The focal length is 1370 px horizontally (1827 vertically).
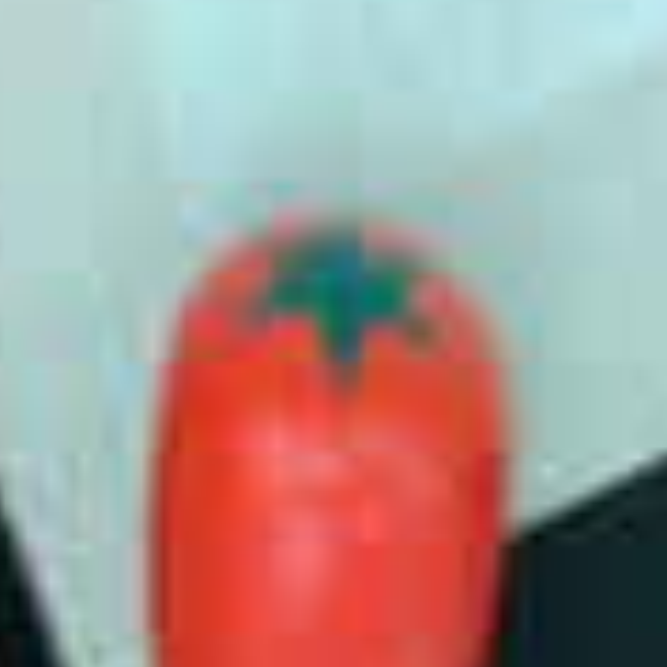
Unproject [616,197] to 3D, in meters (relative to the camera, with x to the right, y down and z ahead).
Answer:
(0.040, -0.014, 0.194)

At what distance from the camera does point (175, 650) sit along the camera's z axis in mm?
172

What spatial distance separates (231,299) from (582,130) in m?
0.06

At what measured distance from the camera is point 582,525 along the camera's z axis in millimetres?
208

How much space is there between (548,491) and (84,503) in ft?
0.23

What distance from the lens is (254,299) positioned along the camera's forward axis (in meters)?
0.17

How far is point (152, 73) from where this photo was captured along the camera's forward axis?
0.626ft

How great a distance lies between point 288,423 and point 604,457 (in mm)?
62

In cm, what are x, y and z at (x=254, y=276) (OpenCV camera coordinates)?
(-1.0, -0.5, 17.1)

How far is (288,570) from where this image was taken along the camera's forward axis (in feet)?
0.53

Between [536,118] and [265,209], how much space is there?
39 millimetres

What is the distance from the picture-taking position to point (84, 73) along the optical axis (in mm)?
191

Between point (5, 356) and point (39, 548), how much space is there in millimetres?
23

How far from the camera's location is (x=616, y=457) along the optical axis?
20.4 cm

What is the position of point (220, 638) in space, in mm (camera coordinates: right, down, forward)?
(-14, 28, 167)

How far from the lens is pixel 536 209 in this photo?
0.639ft

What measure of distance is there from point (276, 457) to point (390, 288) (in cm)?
2.2

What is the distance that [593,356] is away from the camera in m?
0.20
